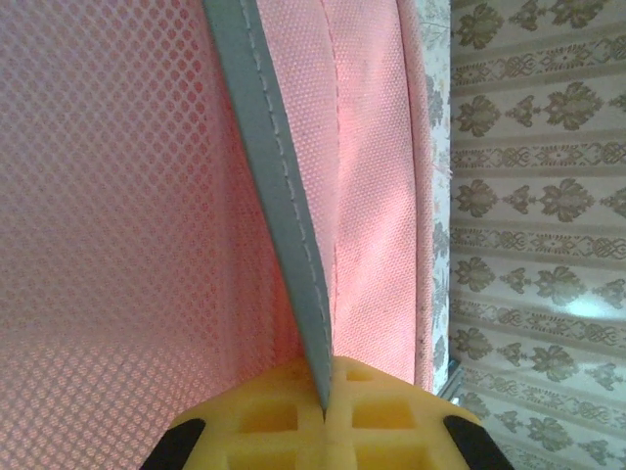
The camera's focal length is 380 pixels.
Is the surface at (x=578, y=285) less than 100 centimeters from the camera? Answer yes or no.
Yes
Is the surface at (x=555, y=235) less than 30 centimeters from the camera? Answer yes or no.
No
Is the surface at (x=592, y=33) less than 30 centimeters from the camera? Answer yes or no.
No
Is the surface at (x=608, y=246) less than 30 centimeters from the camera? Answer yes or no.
No
